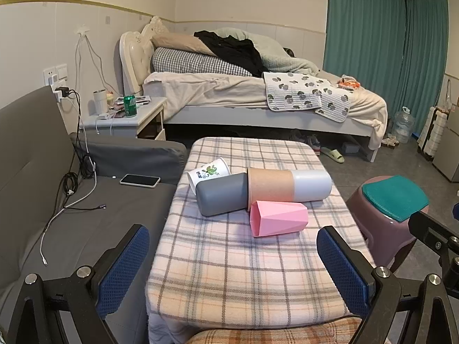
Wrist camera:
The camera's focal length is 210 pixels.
closest between the grey cup at (220, 194) and the plaid-covered table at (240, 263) ... the plaid-covered table
sensor-to-pale lavender cup at (312, 186) distance ... 16.9 in
more distant of the bed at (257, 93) / the brown paper cup at (269, 185) ... the bed
the phone/the pink faceted cup at (279, 219) farther from lens ... the phone
width of the grey cup at (220, 194) ... 3.9 in
real distance the bed to the pale lavender cup at (312, 186) ... 45.4 in
range to the white printed paper cup at (209, 170) ... 17.7 in
